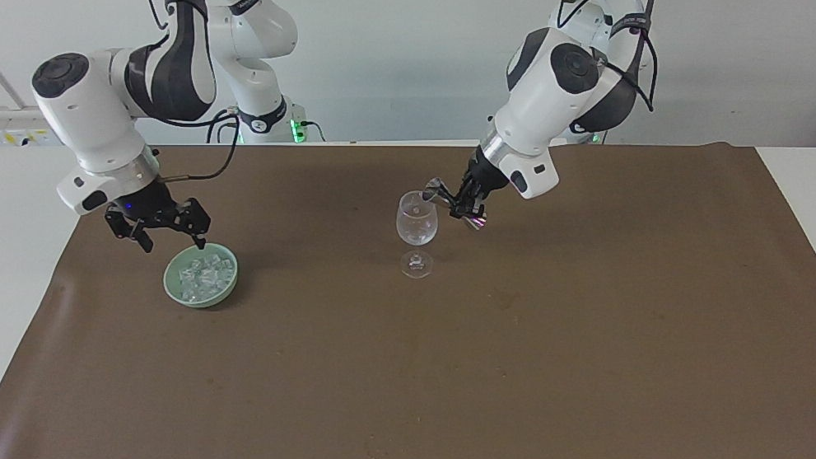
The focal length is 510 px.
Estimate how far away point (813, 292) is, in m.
1.03
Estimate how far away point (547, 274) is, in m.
1.04
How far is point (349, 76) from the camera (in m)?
1.80
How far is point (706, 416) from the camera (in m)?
0.87
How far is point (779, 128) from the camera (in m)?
2.11
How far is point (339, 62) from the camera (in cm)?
175.9
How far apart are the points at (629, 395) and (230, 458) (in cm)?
68.6
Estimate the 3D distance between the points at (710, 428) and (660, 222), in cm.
44.3
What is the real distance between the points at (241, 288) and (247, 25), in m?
0.55
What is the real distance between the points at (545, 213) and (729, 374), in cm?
46.8
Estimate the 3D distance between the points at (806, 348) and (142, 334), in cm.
124.7
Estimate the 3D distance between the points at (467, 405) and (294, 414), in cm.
29.7
